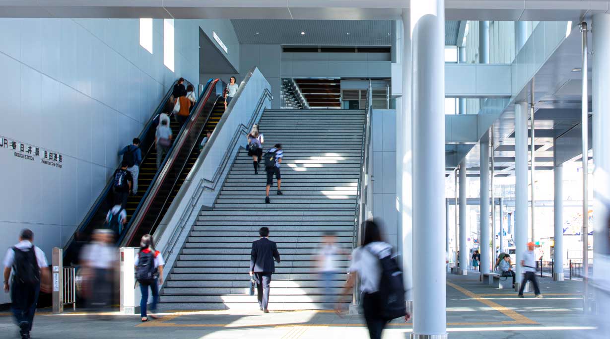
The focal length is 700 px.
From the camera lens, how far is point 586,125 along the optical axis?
11595 millimetres

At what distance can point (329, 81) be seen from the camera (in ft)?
134

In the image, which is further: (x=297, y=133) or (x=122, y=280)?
(x=297, y=133)

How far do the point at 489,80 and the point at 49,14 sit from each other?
11010 mm

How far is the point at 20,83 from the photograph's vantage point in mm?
13701

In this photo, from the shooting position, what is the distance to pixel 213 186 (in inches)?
674

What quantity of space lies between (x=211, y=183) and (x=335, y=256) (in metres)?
4.50

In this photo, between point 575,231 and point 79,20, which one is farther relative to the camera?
point 575,231

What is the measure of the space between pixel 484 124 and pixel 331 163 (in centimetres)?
671

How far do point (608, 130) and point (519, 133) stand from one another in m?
7.60

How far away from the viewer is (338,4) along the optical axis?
1098 cm

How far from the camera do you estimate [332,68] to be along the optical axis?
39.1 metres

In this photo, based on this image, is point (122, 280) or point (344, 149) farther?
point (344, 149)

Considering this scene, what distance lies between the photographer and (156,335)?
921cm

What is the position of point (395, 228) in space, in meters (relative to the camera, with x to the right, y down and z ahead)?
(3.43, 2.24, 26.66)

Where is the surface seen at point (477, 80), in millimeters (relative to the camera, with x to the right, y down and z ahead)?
(4335, -2231, 17697)

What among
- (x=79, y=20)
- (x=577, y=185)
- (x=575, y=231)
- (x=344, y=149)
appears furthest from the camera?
(x=575, y=231)

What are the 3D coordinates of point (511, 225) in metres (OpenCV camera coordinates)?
(18.18, 4.89, 61.94)

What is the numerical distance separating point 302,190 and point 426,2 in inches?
406

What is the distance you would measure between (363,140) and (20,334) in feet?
39.4

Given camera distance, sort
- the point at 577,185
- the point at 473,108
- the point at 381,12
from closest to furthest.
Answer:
the point at 381,12, the point at 473,108, the point at 577,185

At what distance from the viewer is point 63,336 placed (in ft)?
30.2

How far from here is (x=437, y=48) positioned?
7.63m
